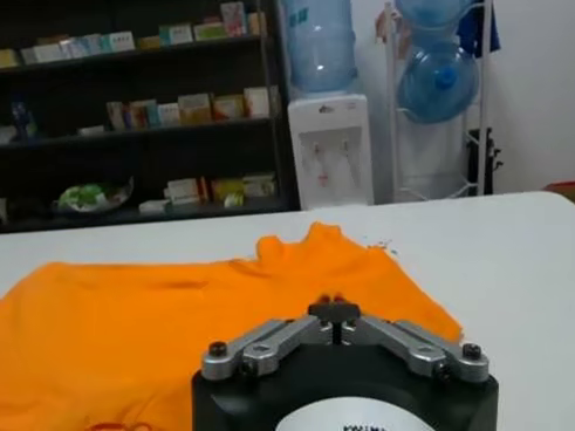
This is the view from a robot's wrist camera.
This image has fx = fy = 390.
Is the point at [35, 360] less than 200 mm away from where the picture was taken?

No.

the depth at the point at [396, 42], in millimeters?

1391 mm.

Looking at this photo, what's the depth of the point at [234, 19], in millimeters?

1560 mm.

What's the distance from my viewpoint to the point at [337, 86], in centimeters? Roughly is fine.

148 cm.

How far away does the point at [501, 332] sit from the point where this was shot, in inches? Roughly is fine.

13 in.

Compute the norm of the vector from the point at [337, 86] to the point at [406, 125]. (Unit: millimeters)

454 mm.

